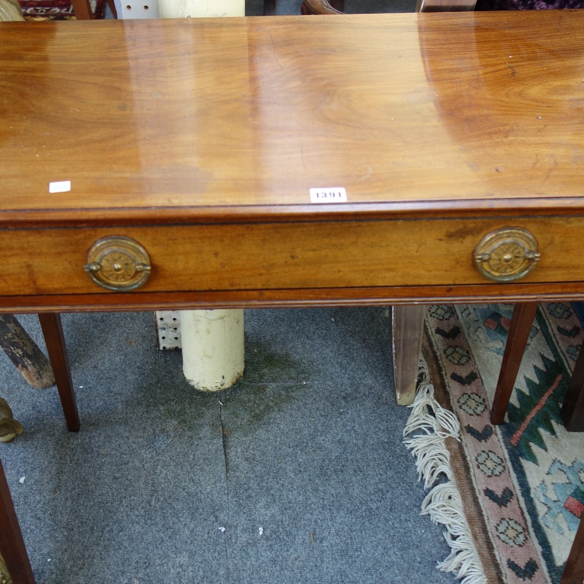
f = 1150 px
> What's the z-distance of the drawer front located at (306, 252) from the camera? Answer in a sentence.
In camera coordinates, the drawer front located at (306, 252) has a depth of 1.078 m.
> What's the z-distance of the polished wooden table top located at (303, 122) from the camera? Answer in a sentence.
In camera coordinates, the polished wooden table top located at (303, 122) has a depth of 1.142 m.
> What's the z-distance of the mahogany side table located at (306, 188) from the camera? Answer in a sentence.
In camera coordinates, the mahogany side table located at (306, 188) has a depth of 1.054 m.
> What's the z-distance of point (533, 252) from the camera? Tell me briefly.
In camera coordinates, point (533, 252) has a depth of 1.077 m.
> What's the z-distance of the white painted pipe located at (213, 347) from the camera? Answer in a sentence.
In camera coordinates, the white painted pipe located at (213, 347) has a depth of 1.681 m.
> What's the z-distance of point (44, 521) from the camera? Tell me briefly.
In camera coordinates, point (44, 521) has a depth of 1.540 m.
